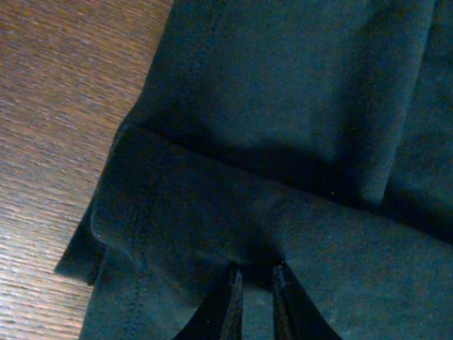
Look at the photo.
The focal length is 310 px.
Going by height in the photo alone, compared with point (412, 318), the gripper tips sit higher.
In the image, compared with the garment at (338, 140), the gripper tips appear lower.
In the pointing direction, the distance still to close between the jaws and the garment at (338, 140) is 1.4 inches.
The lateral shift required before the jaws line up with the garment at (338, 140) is 1.2 inches to the right.
